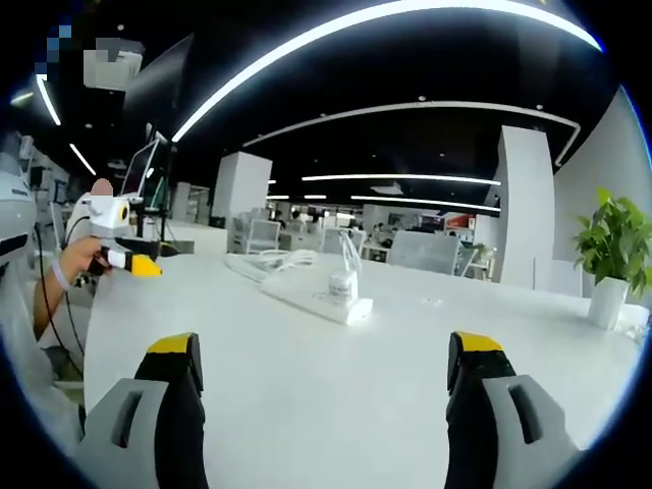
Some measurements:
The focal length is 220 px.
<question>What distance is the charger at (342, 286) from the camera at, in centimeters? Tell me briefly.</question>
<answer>The charger at (342, 286) is at a depth of 31 cm.</answer>
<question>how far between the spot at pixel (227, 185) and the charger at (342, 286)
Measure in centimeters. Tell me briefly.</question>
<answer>distance from the spot at pixel (227, 185) to the charger at (342, 286) is roughly 486 cm</answer>
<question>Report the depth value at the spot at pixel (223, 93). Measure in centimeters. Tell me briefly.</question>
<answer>In camera coordinates, the spot at pixel (223, 93) has a depth of 219 cm.</answer>
